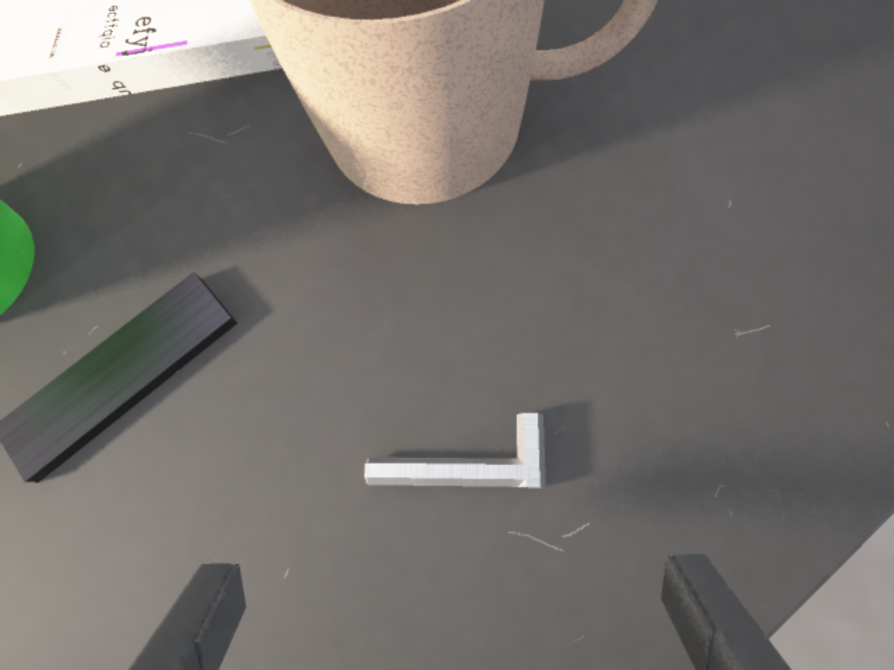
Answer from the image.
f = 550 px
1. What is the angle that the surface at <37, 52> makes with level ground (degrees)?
10 deg
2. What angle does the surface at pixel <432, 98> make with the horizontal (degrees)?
88 deg
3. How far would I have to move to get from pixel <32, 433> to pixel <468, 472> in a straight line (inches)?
5.8 inches
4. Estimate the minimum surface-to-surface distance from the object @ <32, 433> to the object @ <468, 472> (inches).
2.8 inches
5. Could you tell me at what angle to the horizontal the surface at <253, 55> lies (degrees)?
90 deg
